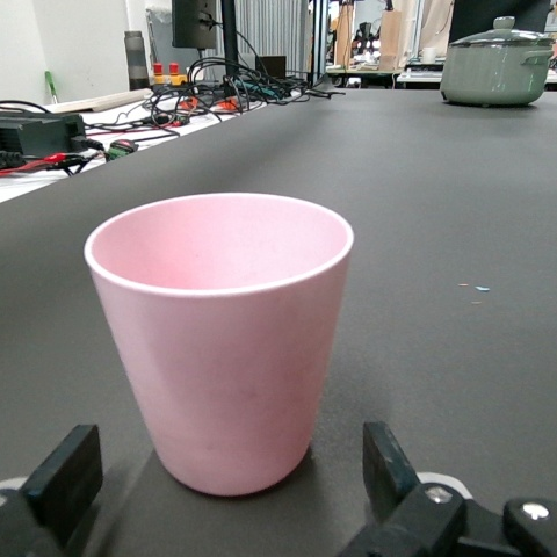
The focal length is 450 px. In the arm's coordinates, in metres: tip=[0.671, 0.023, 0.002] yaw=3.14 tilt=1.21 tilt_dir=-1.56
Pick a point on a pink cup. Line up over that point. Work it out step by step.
Pink cup: pixel (222, 337)
Spot straight below the gripper: (234, 453)
Error right in the picture ≈ 0.004 m
Error up in the picture ≈ -0.033 m (measured parallel to the ground, though from here the point appears above the landing spot)
Picture right, in the arm's axes = (cos(yaw), sin(yaw)) = (cos(3.14), sin(3.14)) = (-1.000, 0.002)
Picture up, in the arm's axes = (-sin(yaw), cos(yaw)) = (-0.002, -1.000)
Move = error right × picture right + error up × picture up = 0.004 × (-1.000, 0.002) + (-0.033) × (-0.002, -1.000) = (-0.004, 0.033) m
Target = tip + move = (0.671, 0.023) + (-0.004, 0.033) = (0.667, 0.056) m
Distance to move = √((-0.004)² + 0.033²) = 0.033 m
Lined up to begin with (within 0.02 m)? 0.033 ≥ 0.02, so no
